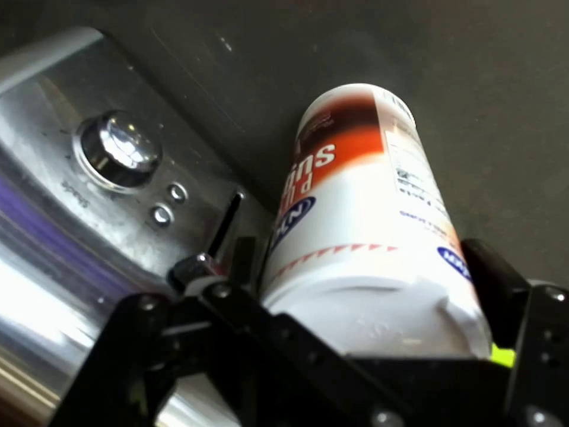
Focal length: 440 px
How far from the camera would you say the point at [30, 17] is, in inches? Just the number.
10.9

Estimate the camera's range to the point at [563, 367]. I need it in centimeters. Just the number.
8.6

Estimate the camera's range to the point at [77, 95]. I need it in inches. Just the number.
7.9

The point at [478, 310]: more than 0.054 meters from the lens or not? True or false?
true

